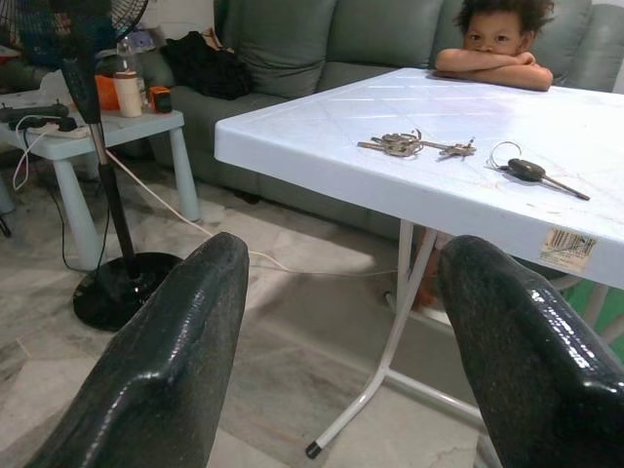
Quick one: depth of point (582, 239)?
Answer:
318mm
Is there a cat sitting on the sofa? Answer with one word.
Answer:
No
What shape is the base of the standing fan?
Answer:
The base of the fan is round.
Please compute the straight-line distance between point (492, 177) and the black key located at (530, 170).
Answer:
37mm
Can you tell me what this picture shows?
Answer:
Two dark gripper fingers point toward a pale folding table with keys on it, while a child leans on the far edge in front of a green-grey sofa and a black fan stands to the left.
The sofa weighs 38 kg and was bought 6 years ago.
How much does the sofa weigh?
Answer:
The sofa weighs 38 kg.
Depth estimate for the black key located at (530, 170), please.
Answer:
393mm
